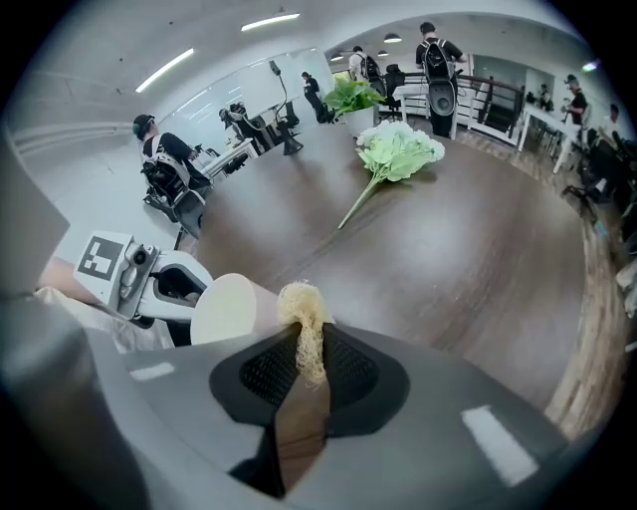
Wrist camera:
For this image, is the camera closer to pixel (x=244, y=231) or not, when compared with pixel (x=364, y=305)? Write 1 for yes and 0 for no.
0
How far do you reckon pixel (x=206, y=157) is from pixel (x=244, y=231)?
376.2 centimeters.
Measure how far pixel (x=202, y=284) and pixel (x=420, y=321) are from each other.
25.0 centimeters.
